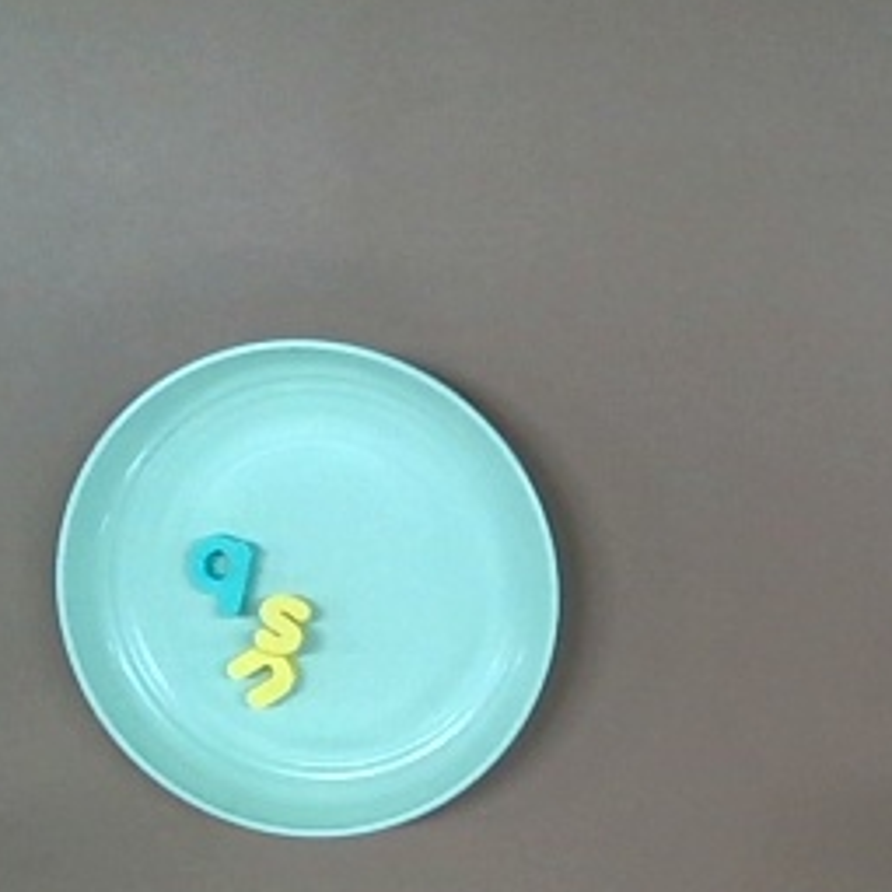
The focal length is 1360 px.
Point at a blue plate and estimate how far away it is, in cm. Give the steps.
Position in the image: (383, 505)
Edge pixels: (57, 587), (557, 587)
Span in the image = 557 − 57 = 500 px
Actual span ≈ 19.8 cm
Depth = focal length × actual span / span in the image = 1360 × 19.8 / 500 = 53.9 cm
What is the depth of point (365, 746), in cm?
56.2
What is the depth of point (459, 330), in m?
0.537
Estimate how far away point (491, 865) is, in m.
0.576
